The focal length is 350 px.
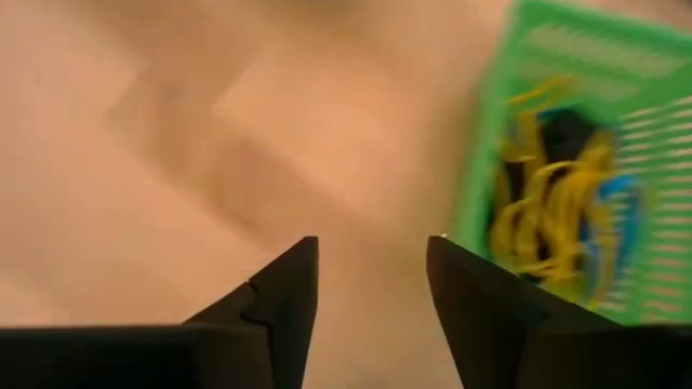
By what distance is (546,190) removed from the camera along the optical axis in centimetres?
17.0

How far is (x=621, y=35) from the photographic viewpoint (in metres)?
0.165

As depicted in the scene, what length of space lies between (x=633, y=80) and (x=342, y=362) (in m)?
0.222

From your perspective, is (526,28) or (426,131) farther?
(426,131)

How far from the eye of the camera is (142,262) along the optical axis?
0.647ft

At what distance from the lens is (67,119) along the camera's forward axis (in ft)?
0.662

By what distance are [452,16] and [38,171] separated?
0.857 feet

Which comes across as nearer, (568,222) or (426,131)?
(568,222)

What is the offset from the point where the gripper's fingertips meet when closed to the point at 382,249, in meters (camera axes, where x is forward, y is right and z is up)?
(0.095, 0.011, -0.014)

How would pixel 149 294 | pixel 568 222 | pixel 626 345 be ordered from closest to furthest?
pixel 626 345
pixel 568 222
pixel 149 294

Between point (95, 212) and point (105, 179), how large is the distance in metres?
0.019

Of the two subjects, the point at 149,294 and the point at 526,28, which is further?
the point at 149,294

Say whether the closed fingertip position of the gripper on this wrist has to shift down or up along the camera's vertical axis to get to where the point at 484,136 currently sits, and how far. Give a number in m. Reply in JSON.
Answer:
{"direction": "up", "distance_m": 0.044}

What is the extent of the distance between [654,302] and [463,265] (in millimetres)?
152

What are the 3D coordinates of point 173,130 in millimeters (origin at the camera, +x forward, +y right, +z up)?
(204, -100, 37)

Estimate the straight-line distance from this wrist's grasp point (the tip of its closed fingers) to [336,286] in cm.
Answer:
9.9

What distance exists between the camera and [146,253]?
0.198 metres

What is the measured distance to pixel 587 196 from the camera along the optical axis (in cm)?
17.1

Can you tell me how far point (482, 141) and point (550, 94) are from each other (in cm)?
8.1

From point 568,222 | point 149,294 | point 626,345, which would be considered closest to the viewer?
point 626,345

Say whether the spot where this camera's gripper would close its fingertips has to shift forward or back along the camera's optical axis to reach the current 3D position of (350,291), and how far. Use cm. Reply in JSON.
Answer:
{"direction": "forward", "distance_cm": 9.2}

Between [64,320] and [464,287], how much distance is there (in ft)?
0.719

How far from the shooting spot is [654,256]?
0.573ft

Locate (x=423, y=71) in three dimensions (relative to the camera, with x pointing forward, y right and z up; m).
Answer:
(0.214, 0.048, 0.074)

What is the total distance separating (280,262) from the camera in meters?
0.084

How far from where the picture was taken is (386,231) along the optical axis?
0.205m

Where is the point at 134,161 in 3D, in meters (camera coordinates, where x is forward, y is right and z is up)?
(0.202, -0.121, 0.018)
